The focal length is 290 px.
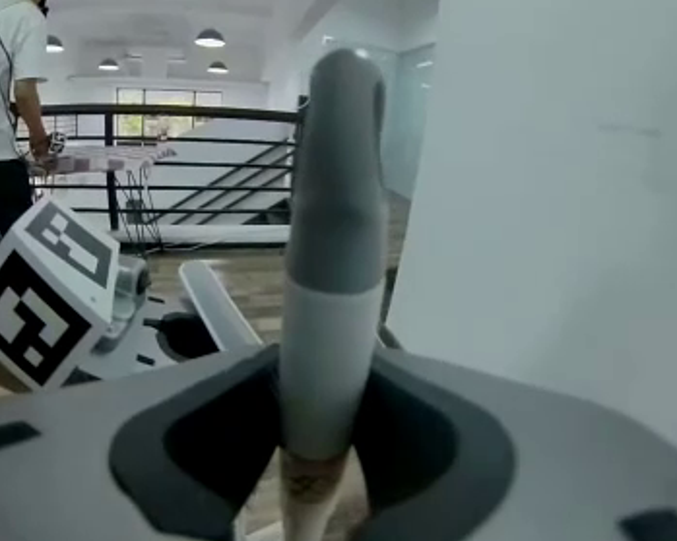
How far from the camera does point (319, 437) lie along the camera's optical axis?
10.0 cm

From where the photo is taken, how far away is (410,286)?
1204 mm

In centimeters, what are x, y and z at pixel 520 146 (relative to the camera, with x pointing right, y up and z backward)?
(48.0, 29.6, -64.6)

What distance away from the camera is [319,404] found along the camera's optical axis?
93mm

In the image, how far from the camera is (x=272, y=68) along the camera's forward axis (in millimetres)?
4014

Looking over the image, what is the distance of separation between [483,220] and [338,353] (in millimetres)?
857

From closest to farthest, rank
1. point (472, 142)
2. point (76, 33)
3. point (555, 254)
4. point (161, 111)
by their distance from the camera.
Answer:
point (555, 254), point (472, 142), point (161, 111), point (76, 33)

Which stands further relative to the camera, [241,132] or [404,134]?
[404,134]

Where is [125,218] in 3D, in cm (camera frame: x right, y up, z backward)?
(-162.4, 32.5, -189.2)

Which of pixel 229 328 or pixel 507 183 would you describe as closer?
pixel 229 328

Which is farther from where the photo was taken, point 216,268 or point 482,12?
point 216,268

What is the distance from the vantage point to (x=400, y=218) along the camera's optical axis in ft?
11.10

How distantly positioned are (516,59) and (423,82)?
11.841 feet

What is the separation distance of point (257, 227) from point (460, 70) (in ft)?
6.22

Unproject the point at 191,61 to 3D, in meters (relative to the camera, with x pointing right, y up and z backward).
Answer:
(-2.759, 3.750, -4.078)

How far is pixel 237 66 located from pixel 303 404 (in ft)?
19.65

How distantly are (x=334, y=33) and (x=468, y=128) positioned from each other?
4.02 meters

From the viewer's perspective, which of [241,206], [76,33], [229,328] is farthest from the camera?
[76,33]

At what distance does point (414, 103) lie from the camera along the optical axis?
375.0cm

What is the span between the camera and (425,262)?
1.10 meters

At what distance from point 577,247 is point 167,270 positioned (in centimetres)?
201.8

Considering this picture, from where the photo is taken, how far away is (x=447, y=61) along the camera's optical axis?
81.0cm

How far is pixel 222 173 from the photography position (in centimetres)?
251.1
